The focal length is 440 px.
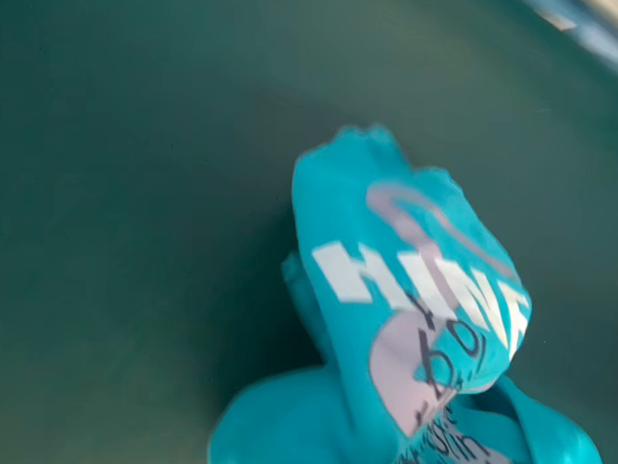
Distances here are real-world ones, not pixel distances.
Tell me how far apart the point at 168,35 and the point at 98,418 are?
9.20 inches

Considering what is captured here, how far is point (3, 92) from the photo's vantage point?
0.293m

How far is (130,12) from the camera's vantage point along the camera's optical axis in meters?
0.322

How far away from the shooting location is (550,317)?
14.83 inches

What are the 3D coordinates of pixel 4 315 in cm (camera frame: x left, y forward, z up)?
(16.3, 27.6, -4.1)

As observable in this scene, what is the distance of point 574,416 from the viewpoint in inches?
14.40

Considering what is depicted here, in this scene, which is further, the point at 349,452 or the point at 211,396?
the point at 211,396

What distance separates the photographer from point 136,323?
292 millimetres

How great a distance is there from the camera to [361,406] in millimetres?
131

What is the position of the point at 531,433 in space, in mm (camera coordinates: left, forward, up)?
(-95, 181, -79)

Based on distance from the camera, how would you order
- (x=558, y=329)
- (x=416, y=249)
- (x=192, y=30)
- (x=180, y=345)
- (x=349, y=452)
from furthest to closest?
(x=558, y=329) → (x=192, y=30) → (x=180, y=345) → (x=416, y=249) → (x=349, y=452)

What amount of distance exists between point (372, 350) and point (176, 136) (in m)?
0.228

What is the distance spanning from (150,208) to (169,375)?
0.097m

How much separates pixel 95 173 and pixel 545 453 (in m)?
0.285

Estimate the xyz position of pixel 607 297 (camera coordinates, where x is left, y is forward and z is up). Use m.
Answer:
(-0.294, 0.401, -0.061)

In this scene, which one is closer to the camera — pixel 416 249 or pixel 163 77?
pixel 416 249

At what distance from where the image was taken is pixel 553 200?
402 mm

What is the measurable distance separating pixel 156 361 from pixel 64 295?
63 millimetres

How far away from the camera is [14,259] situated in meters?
0.281

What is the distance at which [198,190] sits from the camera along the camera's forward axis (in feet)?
1.032

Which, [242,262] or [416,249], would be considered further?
[242,262]

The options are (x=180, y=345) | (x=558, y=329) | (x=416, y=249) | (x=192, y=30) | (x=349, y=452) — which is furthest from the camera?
(x=558, y=329)
